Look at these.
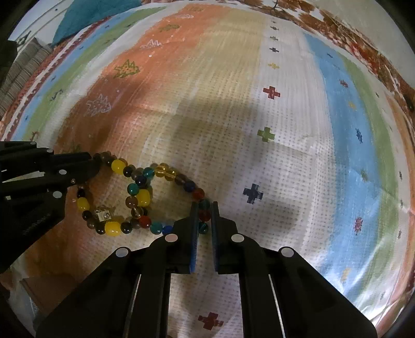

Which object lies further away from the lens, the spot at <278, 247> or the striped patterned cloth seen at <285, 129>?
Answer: The striped patterned cloth seen at <285, 129> is the more distant one.
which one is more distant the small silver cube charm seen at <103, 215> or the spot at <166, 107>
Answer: It's the spot at <166, 107>.
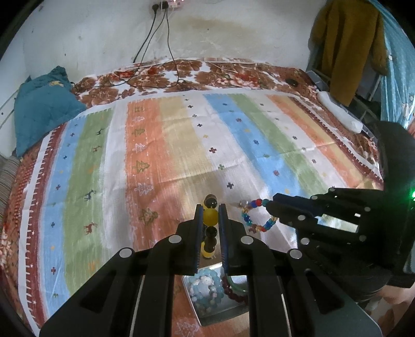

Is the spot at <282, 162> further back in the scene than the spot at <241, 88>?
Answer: nope
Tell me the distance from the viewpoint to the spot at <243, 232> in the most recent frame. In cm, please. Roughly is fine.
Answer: The camera is 9 centimetres from the spot at <243, 232> in the most recent frame.
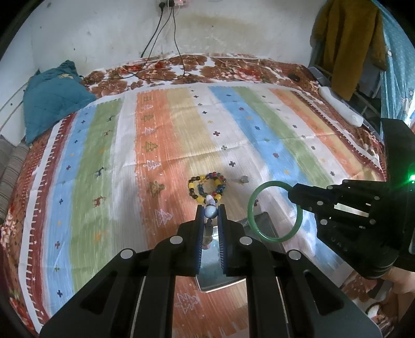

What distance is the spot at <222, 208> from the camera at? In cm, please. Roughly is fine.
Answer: 12 centimetres or so.
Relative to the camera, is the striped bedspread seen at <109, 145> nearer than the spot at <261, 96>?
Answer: yep
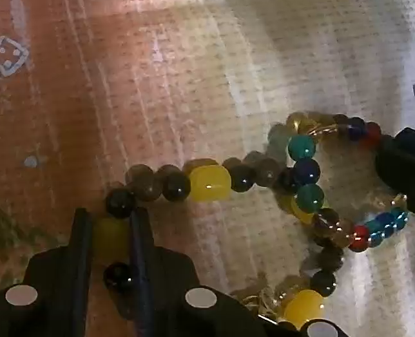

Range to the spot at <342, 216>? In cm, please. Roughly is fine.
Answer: It's about 14 centimetres away.
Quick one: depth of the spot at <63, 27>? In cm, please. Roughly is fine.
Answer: Roughly 12 centimetres.
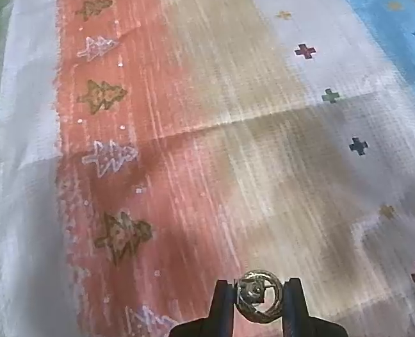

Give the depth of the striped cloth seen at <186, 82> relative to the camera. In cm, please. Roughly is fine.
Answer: Close to 34 centimetres.
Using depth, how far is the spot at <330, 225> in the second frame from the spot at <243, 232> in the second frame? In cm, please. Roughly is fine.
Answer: approx 39 centimetres
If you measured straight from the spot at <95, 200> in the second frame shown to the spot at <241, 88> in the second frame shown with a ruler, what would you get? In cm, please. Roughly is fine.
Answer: About 79 centimetres, straight-line.
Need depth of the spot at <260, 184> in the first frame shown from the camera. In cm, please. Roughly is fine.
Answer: I'd say 12 centimetres.
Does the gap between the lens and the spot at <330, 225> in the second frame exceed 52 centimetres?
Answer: nope
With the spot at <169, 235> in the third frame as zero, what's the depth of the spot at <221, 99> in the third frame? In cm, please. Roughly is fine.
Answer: The spot at <221, 99> in the third frame is 32 centimetres farther back.
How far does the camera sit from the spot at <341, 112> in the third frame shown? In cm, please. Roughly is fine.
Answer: About 72 centimetres.
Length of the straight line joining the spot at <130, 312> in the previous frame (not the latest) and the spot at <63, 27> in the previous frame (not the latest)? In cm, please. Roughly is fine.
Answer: About 10 centimetres apart.
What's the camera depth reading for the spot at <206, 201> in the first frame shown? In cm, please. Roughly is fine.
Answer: 12 centimetres, roughly.
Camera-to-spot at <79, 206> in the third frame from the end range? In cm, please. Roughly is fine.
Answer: I'd say 27 centimetres.
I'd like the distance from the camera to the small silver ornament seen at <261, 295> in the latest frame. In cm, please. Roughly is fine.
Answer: Roughly 12 centimetres.
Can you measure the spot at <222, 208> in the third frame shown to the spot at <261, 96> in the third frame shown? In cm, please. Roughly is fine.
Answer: Close to 71 centimetres.
